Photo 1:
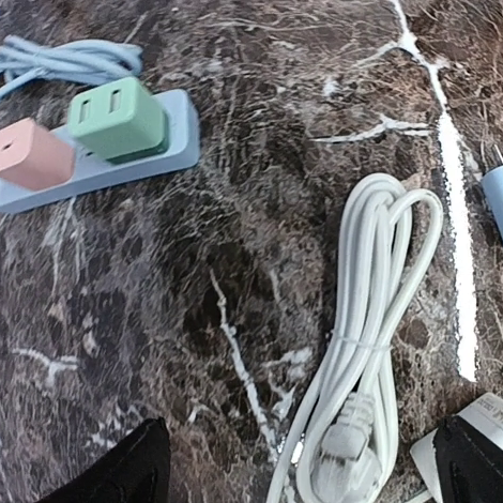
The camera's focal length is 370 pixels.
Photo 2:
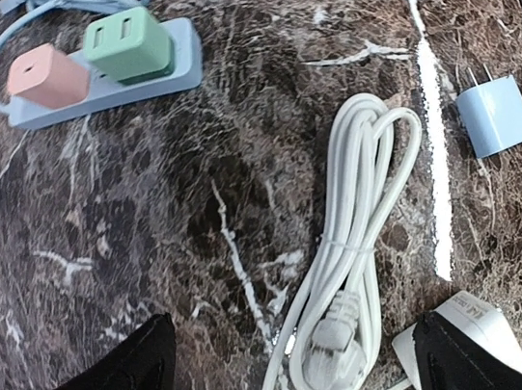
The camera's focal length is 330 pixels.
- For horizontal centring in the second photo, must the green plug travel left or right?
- Right
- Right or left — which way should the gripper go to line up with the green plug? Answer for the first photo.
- Left
